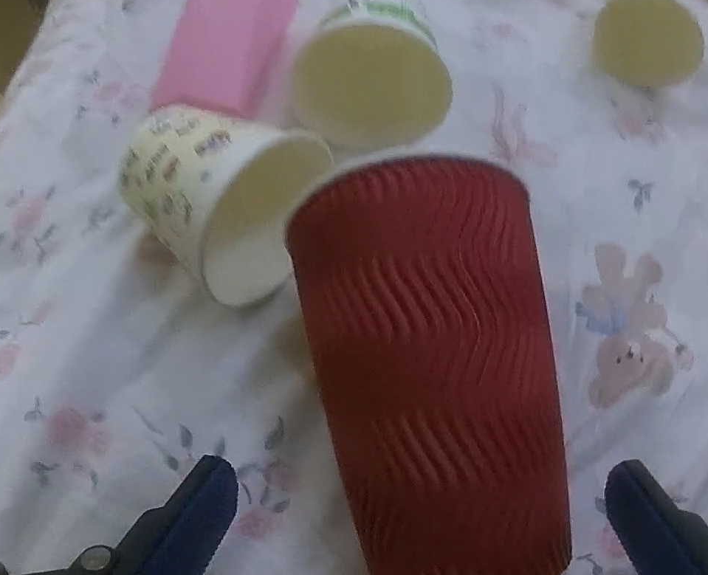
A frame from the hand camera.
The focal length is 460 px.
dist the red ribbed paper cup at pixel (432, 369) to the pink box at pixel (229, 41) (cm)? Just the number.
18.3
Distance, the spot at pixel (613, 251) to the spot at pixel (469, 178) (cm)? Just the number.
11.3
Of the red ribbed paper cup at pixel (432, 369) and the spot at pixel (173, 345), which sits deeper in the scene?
spot at pixel (173, 345)
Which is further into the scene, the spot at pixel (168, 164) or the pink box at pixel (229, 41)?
pink box at pixel (229, 41)
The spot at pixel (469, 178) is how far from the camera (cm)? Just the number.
12.0
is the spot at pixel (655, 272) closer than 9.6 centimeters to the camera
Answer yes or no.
No
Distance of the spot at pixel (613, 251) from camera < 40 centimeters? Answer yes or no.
Yes
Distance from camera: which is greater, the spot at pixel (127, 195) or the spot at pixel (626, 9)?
spot at pixel (626, 9)
